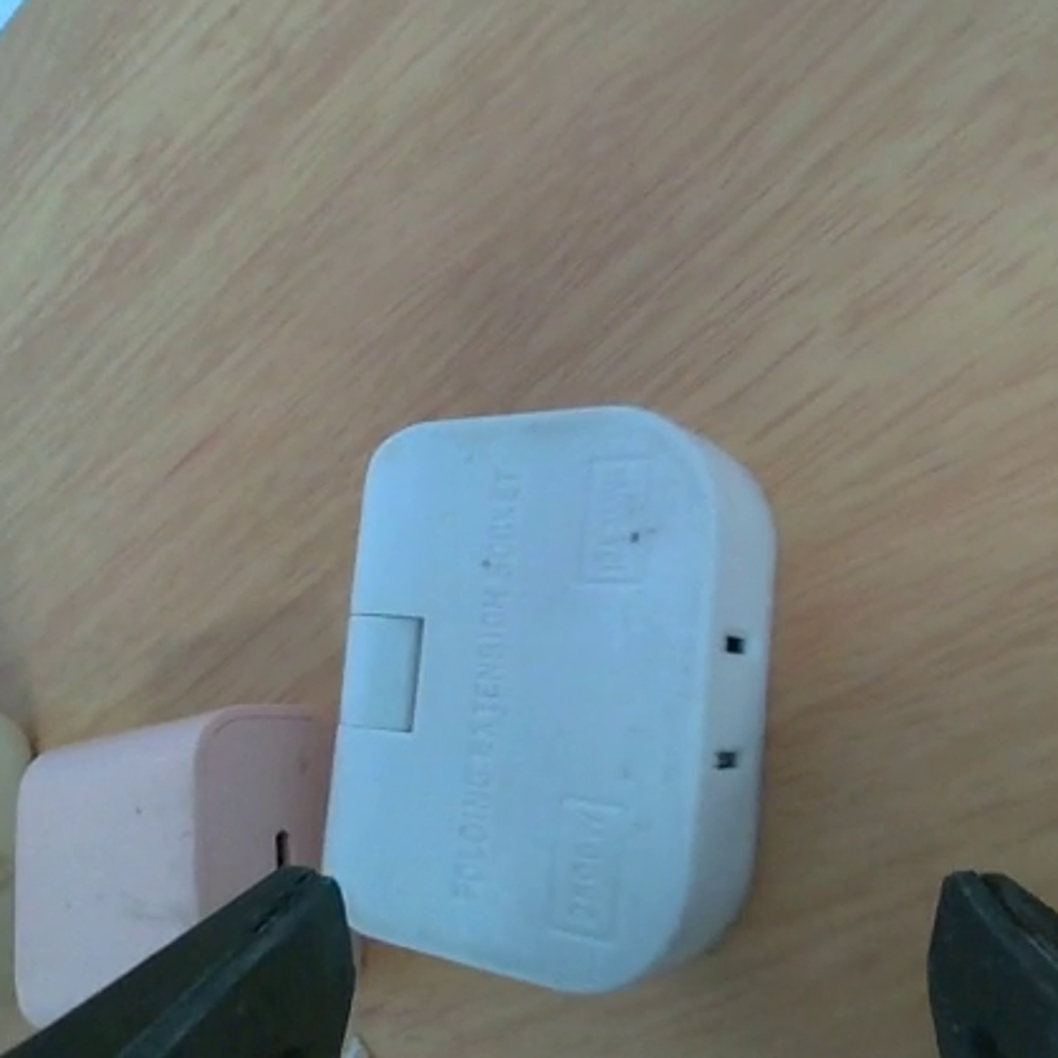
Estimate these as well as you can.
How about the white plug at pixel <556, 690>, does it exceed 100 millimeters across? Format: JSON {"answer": false}
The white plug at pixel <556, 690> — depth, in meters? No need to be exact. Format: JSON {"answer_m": 0.11}
